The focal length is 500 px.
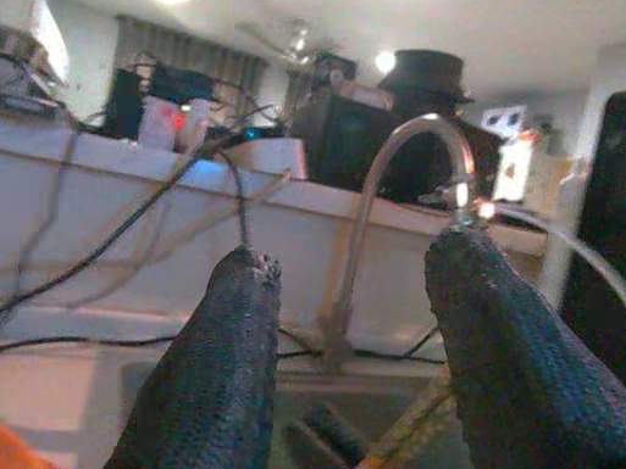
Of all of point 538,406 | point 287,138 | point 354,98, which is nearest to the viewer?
point 538,406

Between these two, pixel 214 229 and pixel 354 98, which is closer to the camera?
pixel 214 229

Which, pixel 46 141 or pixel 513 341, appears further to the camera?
pixel 46 141

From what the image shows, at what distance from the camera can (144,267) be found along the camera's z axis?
0.576 m

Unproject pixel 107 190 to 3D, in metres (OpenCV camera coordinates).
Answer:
(-0.225, -0.048, 0.535)

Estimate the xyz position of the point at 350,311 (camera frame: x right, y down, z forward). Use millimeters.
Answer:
(50, 102, 646)

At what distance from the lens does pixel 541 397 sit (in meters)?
0.061

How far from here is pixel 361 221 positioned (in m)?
0.629

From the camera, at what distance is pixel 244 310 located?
7.5 cm

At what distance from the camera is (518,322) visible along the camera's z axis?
6.8 centimetres

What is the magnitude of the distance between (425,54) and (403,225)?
1.004 feet

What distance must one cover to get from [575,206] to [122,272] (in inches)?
23.76

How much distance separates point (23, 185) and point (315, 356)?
406 mm

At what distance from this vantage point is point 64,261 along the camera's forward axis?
533 millimetres

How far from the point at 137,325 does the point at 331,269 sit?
258mm

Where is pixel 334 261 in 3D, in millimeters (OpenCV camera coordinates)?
(30, 37, 669)

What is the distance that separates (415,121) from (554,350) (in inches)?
19.80

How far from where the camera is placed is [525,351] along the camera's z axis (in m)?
0.065

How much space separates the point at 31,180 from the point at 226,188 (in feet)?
0.676

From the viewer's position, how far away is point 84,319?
56.1 cm

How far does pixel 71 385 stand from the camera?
465 millimetres

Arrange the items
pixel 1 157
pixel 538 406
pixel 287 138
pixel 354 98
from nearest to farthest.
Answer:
pixel 538 406, pixel 1 157, pixel 287 138, pixel 354 98

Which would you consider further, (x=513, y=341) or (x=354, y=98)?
(x=354, y=98)
